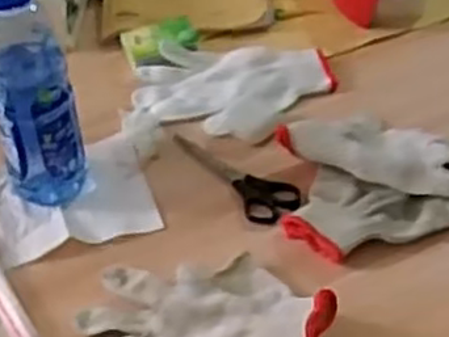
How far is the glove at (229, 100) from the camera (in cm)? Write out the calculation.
Edges: (131, 105), (336, 82)
True size: about 20.4 cm
Apparent size = sqrt((336 - 131)^2 + (105 - 82)^2) = 206 px
Focal length: about 880 px
Depth = focal length * true size / apparent size = 880 * 20.4 / 206 = 87.1 cm
